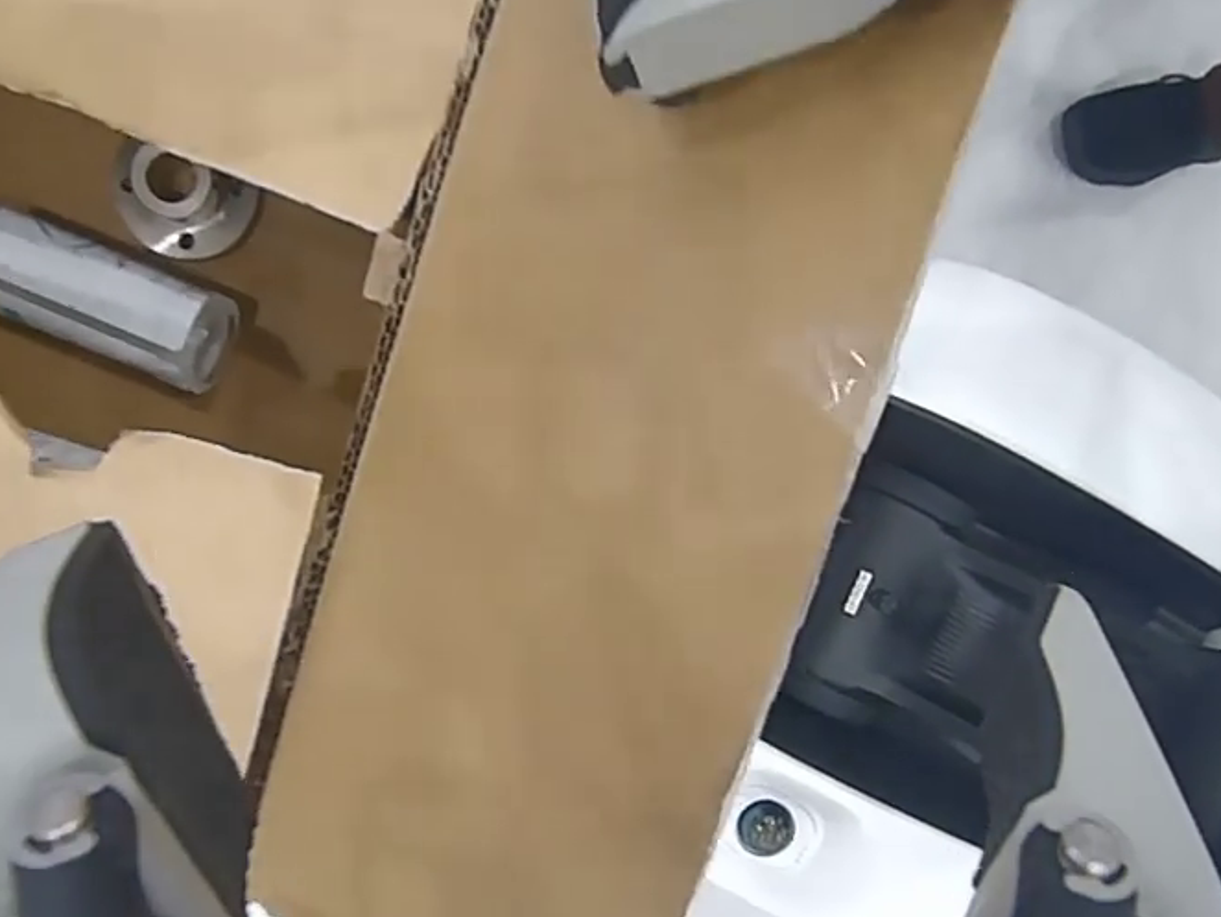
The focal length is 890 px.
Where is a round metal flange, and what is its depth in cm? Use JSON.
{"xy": [177, 187], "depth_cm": 34.1}
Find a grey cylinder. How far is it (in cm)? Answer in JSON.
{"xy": [39, 281], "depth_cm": 30.1}
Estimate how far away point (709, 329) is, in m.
0.186
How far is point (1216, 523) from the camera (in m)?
0.735
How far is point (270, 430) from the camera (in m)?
0.361
